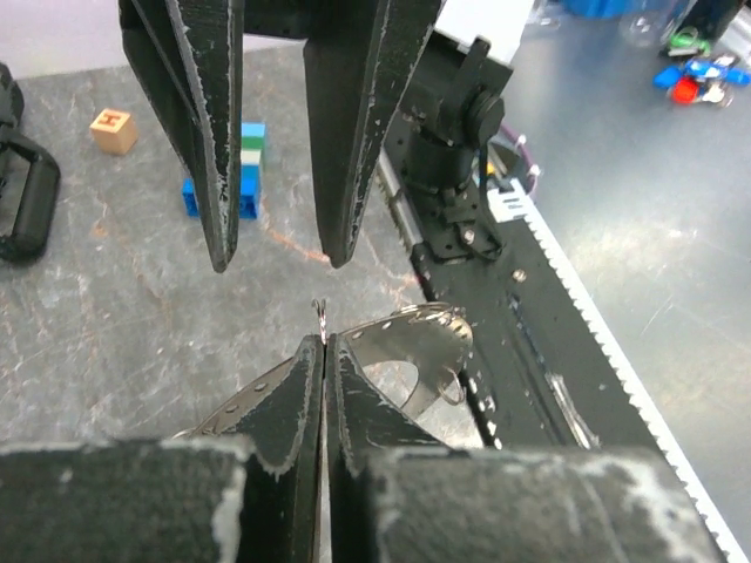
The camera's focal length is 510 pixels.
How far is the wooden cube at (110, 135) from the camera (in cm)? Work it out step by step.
Real size ≈ 4.4 cm
Edge pixels: (101, 148), (128, 114)
Size in pixels = √((128 - 101)² + (148 - 114)²) = 43 px
Distance from the camera = focal length · real size / size in pixels = 510 · 4.4 / 43 = 52.2 cm
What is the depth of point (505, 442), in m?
0.36
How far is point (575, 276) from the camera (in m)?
0.44
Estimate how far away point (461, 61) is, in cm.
36.7
